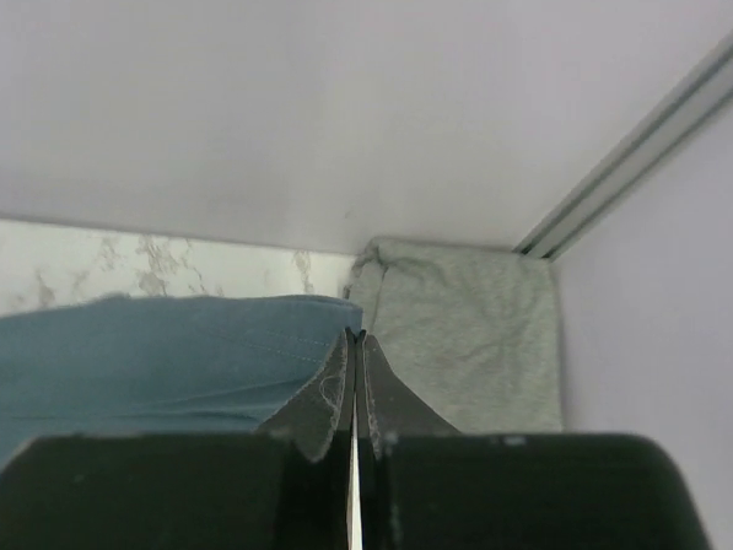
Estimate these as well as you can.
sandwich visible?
no
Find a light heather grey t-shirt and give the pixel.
(463, 339)
